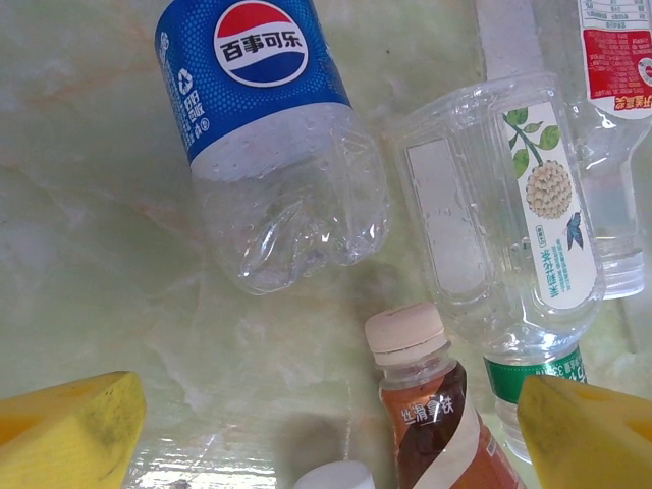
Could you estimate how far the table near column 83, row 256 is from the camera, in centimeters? Approximately 14.3 centimeters
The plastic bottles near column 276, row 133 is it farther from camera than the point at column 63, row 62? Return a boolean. False
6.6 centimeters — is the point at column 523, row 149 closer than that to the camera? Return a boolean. False
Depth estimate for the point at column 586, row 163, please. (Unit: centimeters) Approximately 17.6 centimeters
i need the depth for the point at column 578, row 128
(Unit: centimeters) Approximately 16.6 centimeters
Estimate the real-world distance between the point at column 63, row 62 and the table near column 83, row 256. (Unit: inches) Approximately 2.8 inches
